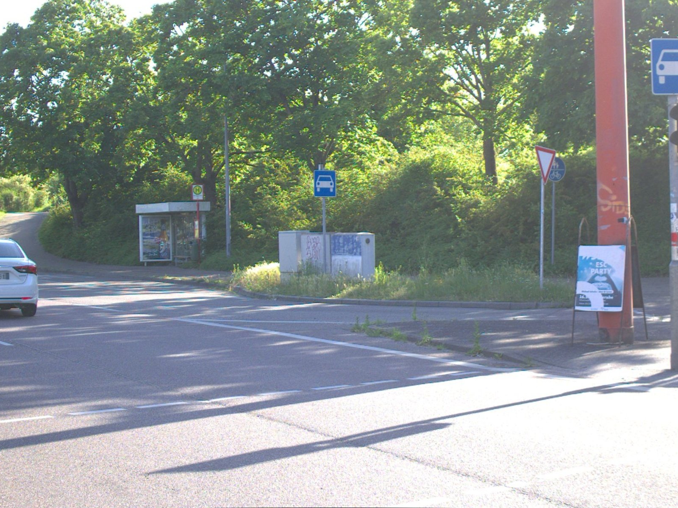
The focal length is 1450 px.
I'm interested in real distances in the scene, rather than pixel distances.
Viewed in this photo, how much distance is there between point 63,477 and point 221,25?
40.6 m

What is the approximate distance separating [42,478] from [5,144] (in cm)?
6127

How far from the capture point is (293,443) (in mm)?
10130

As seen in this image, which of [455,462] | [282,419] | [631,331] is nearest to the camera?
[455,462]

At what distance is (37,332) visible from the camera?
68.9 feet

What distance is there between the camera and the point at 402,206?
42.6 m

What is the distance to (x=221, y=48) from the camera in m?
47.0

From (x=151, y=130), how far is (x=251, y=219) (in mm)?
5554

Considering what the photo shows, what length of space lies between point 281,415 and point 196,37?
4387 cm

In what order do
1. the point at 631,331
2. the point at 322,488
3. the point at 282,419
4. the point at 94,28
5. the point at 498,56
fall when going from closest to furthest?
the point at 322,488 < the point at 282,419 < the point at 631,331 < the point at 498,56 < the point at 94,28

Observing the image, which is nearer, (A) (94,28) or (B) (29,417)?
(B) (29,417)

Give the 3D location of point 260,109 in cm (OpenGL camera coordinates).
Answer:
(-279, 513, -5158)

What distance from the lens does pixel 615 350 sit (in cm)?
1742

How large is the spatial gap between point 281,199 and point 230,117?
15.2 ft

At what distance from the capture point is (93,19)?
6594cm

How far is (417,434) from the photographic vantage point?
1060cm

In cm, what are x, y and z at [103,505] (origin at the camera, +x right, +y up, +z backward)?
(-131, -139, -804)

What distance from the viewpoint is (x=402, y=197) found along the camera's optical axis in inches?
1693

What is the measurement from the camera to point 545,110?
119 ft

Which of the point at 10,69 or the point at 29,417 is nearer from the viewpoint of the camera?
the point at 29,417

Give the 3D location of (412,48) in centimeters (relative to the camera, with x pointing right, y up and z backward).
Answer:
(197, 548, -3880)

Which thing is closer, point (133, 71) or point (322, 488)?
point (322, 488)

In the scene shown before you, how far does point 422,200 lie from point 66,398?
95.1 feet
